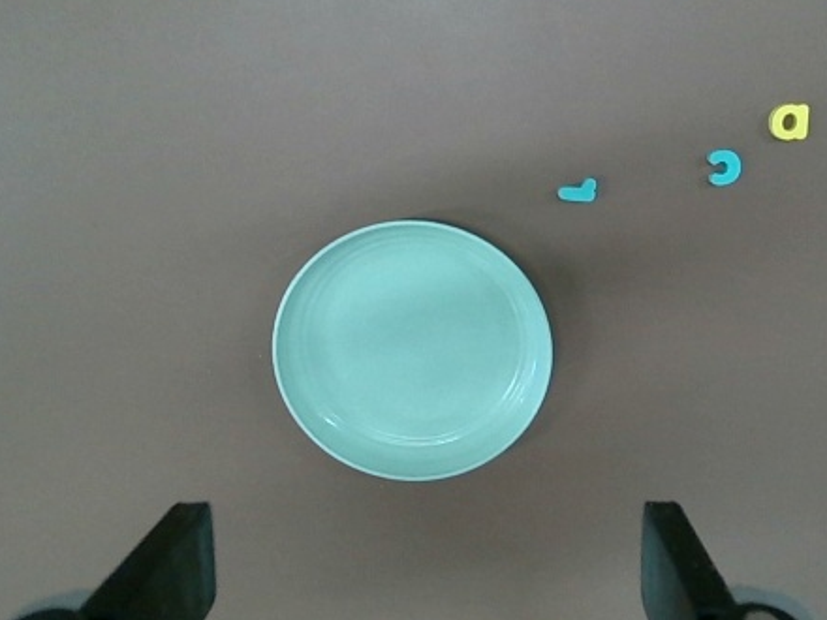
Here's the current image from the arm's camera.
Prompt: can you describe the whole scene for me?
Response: an empty light teal plate sits near the middle of a plain grey-brown surface. up and to the right of it are two small blue pieces and a yellow letter a. two dark gripper fingers poke in from the bottom corners.

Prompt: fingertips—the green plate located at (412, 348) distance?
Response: 376 mm

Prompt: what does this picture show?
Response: it shows an empty light teal plate on a plain grey-brown surface, with a few small colourful letter-like pieces nearby and dark gripper fingers at the bottom.

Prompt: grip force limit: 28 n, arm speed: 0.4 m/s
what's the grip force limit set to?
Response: the grip force limit is 28 n.

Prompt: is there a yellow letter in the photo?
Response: yes, there's a yellow letter that looks like an a.

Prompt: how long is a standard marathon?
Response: about 42.2 kilometres

